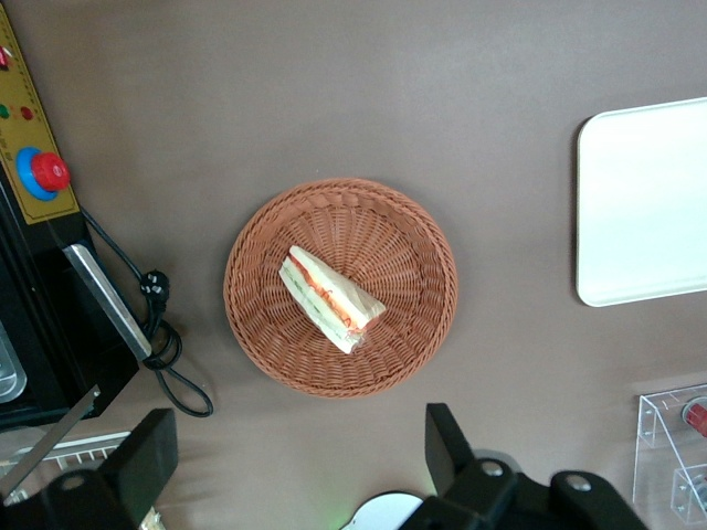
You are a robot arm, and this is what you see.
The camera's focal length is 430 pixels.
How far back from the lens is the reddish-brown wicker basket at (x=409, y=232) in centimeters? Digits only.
54.9
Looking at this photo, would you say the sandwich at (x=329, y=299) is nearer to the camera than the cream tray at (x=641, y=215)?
Yes.
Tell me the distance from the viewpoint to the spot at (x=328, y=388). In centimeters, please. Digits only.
58.2
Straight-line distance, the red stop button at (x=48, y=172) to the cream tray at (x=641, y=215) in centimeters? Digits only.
73.5
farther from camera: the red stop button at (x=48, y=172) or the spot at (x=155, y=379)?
spot at (x=155, y=379)
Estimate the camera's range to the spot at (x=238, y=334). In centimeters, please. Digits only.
54.9
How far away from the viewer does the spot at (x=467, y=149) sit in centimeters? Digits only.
54.9
